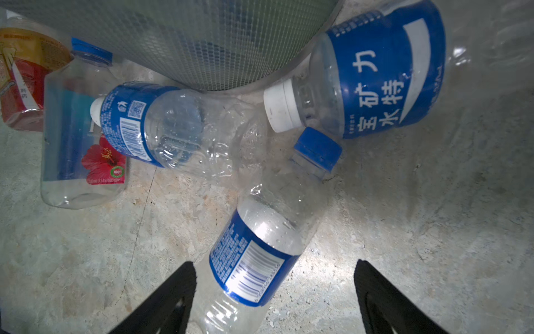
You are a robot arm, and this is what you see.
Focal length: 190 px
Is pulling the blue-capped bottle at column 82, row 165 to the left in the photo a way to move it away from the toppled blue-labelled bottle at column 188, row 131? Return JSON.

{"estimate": "yes"}

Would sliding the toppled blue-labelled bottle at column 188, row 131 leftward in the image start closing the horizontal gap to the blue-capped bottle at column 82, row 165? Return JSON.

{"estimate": "yes"}

